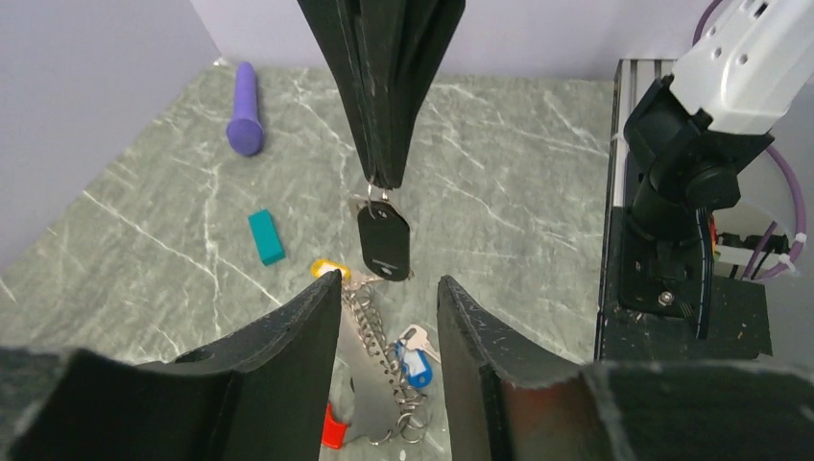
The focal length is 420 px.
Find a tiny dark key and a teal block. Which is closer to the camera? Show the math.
Tiny dark key: pixel (382, 225), depth ≈ 16.1 cm
Teal block: pixel (261, 223), depth ≈ 49.0 cm
Depths: 16.1 < 49.0
Answer: tiny dark key
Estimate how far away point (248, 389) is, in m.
0.063
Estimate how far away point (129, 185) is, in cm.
59.7
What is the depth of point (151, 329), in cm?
44.1
